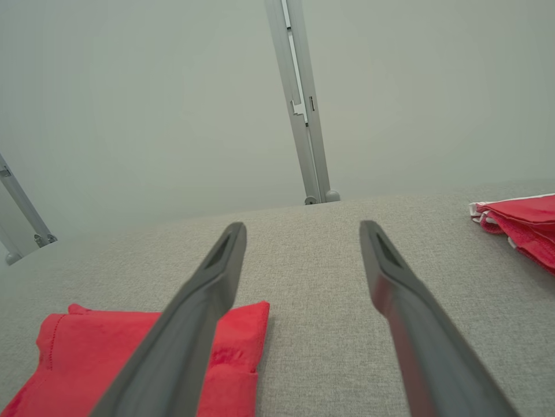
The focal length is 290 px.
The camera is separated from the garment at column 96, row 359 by 24.8 centimetres.
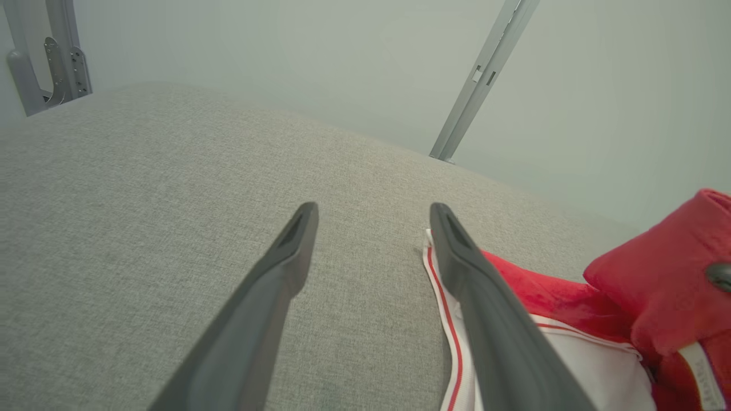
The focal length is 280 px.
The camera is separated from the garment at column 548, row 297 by 26.8 centimetres.
